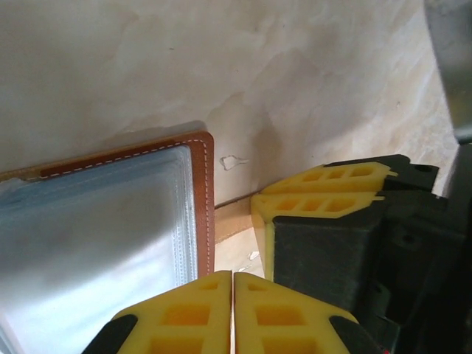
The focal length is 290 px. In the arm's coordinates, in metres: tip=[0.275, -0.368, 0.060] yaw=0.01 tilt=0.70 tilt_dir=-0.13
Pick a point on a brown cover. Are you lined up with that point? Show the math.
Brown cover: at (199, 141)
Going straight down, the gripper lands at: (181, 234)
Error right in the picture ~ 0.015 m
Error up in the picture ~ 0.033 m
Picture right, in the arm's axes = (cos(yaw), sin(yaw)) = (cos(0.01), sin(0.01)) = (1.000, 0.010)
Picture up, in the arm's axes = (-sin(yaw), cos(yaw)) = (-0.010, 1.000)
Move = error right * picture right + error up * picture up = 0.015 * (1.000, 0.010) + 0.033 * (-0.010, 1.000) = (0.015, 0.033) m
Target = tip + move = (0.275, -0.368) + (0.015, 0.033) = (0.290, -0.335) m
Distance to move = sqrt(0.015**2 + 0.033**2) = 0.036 m
Lined up (within 0.02 m)? 0.036 >= 0.02, so no
